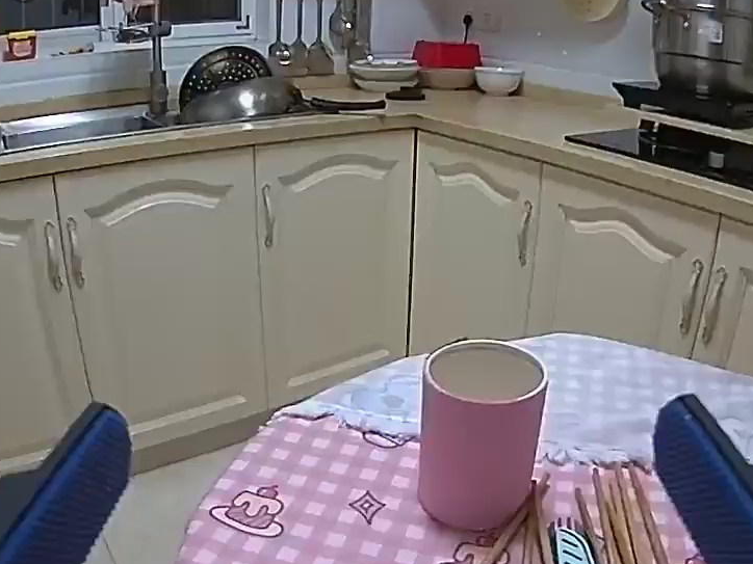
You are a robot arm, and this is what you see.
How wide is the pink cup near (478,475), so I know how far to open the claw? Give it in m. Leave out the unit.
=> 0.076
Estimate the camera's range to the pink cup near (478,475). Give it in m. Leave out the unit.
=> 0.383
